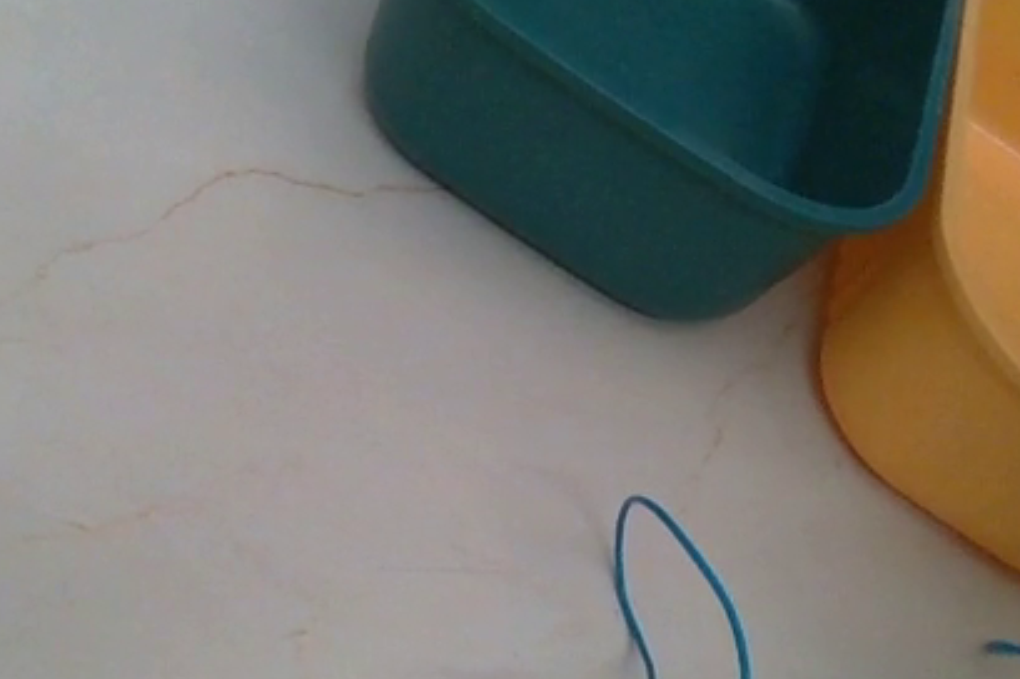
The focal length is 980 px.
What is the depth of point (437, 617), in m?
0.226
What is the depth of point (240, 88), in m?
0.282
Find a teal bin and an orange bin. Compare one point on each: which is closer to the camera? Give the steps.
Teal bin: pixel (677, 66), depth ~ 36.3 cm
Orange bin: pixel (998, 333), depth ~ 24.4 cm
Comparison: 24.4 < 36.3
Answer: orange bin
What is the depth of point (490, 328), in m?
0.273
